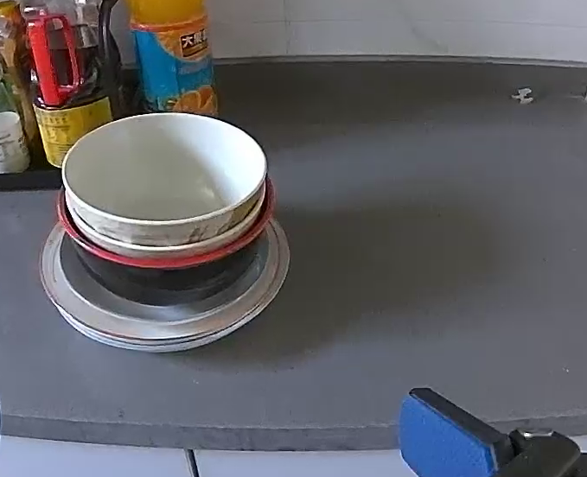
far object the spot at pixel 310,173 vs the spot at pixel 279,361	The spot at pixel 310,173
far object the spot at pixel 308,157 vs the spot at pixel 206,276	The spot at pixel 308,157
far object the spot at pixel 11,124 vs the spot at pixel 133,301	The spot at pixel 11,124
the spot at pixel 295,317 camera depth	0.514 meters
